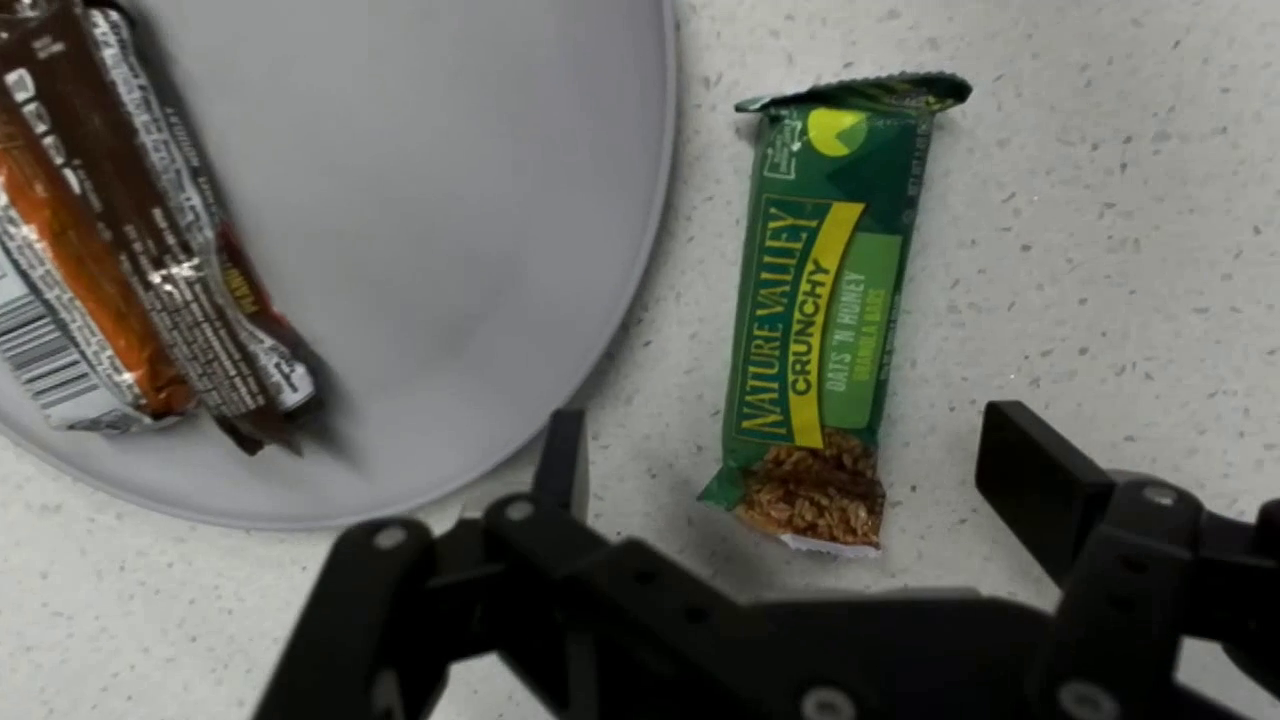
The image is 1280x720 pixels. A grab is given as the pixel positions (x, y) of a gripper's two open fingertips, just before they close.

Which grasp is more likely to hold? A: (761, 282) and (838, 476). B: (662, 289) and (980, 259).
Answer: B

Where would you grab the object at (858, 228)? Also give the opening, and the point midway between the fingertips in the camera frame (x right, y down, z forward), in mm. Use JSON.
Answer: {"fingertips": [[697, 307], [924, 332]], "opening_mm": 63, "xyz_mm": [46, -9, 205]}

